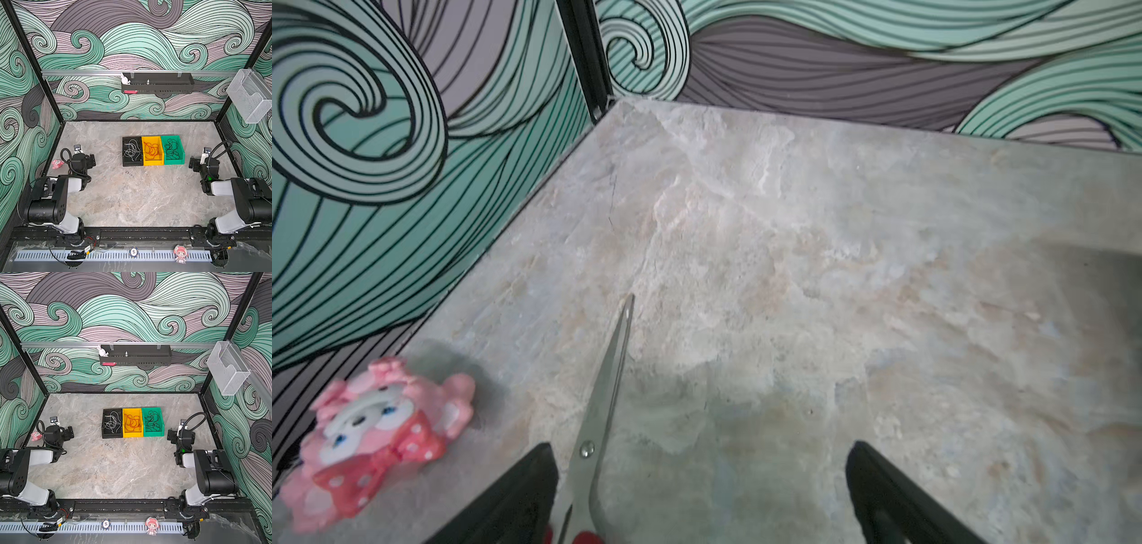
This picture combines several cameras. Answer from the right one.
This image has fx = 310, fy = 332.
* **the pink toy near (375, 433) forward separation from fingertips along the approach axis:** 30mm
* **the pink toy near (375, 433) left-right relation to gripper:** left
